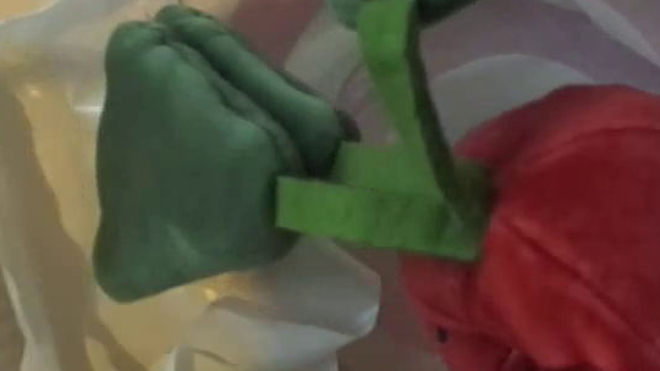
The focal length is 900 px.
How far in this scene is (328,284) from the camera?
0.230 meters

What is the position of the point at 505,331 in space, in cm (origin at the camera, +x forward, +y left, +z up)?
(13.4, -2.7, -2.2)

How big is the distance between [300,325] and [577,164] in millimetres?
111

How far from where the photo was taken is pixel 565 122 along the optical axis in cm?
14.2

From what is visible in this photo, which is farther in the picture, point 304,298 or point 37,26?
point 37,26

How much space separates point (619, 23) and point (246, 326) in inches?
5.78

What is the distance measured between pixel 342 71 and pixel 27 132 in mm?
100

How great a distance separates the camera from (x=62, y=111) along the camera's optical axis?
0.257 m

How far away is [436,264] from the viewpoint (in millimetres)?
147

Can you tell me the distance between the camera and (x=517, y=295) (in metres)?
0.131

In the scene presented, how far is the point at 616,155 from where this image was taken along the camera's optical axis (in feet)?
0.440

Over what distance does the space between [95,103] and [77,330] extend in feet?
0.208

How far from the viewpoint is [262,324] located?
0.228 m

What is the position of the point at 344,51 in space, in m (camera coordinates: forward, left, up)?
(0.302, -0.005, 0.044)

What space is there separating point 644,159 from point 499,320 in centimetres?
3.3

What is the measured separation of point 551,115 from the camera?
14.7 cm

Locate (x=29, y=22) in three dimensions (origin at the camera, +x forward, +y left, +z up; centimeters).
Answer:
(25.5, 7.9, 4.3)

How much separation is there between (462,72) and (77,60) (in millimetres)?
118

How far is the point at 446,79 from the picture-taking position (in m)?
0.299
